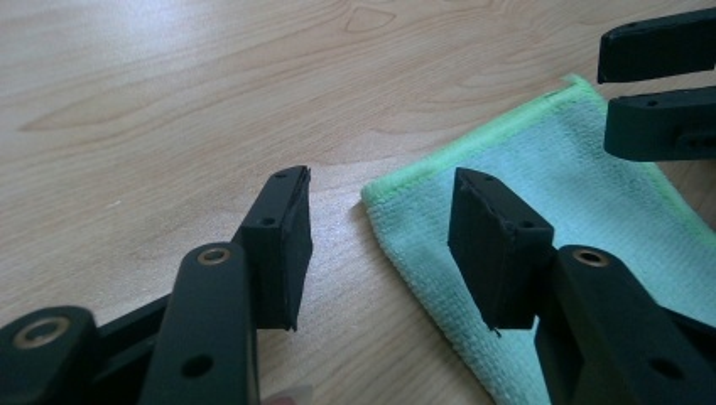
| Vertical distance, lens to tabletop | 113 millimetres |
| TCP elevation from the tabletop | 22 millimetres |
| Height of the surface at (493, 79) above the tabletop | 0 millimetres |
